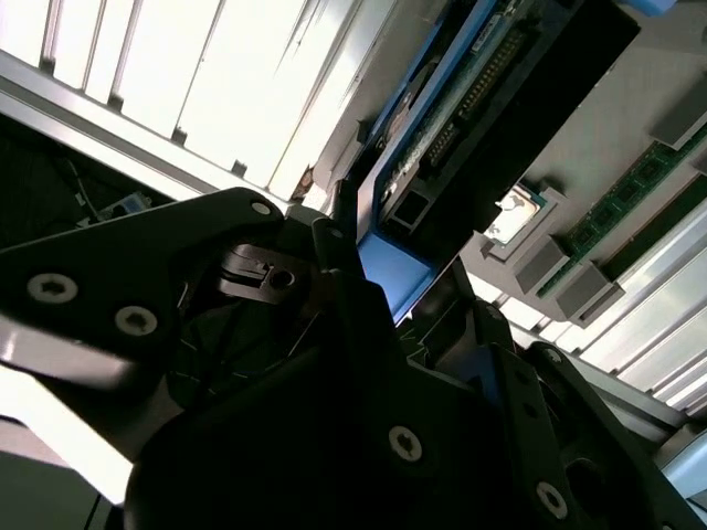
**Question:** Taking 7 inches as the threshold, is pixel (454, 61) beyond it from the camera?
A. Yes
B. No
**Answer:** B

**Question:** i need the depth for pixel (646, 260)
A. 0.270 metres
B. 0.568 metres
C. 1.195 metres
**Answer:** A

